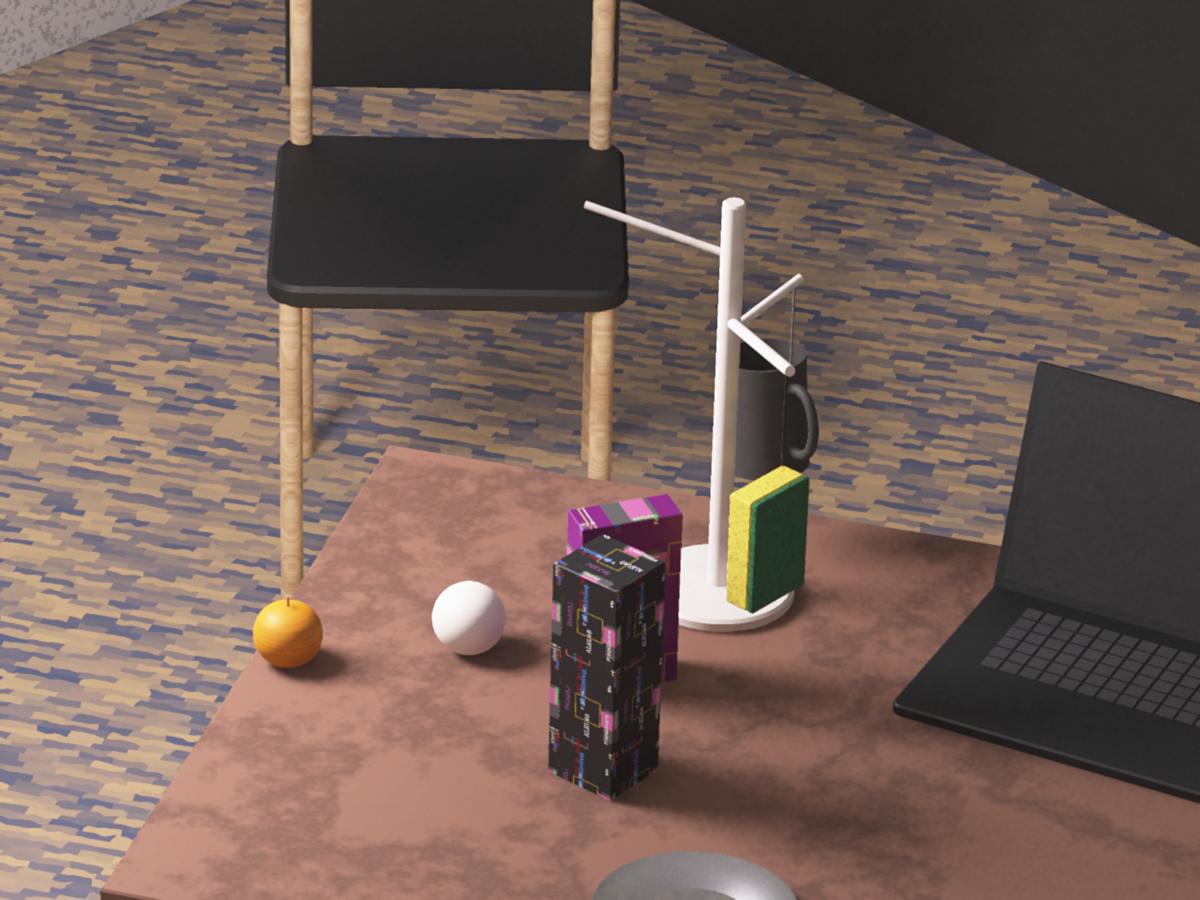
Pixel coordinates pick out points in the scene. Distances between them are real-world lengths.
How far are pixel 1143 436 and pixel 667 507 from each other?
46.1 centimetres

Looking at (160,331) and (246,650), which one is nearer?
(246,650)

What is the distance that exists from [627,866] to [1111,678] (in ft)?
1.79

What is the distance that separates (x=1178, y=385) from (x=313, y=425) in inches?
46.32

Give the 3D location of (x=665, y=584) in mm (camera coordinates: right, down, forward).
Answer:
(59, 120, 4742)

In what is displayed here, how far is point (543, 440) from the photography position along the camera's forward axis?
701.5 centimetres

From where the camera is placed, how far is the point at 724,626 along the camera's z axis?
15.960 ft

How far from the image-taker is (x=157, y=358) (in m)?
7.18

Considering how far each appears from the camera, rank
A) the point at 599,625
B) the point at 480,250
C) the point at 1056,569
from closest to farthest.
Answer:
the point at 599,625 → the point at 1056,569 → the point at 480,250

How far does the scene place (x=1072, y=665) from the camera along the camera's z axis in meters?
4.81

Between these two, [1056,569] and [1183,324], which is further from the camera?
[1183,324]

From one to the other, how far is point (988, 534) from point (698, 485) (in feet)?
1.27

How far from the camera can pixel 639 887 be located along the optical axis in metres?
4.49

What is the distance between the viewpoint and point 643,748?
463.7 cm

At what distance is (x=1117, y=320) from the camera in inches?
289.18

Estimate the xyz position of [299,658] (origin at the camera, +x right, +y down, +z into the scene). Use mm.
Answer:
(-271, 188, 4777)

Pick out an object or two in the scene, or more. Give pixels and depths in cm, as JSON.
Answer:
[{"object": "sponge", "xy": [767, 539], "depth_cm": 466.2}, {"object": "ball", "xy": [469, 618], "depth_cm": 478.5}]

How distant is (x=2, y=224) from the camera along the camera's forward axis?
24.642 feet
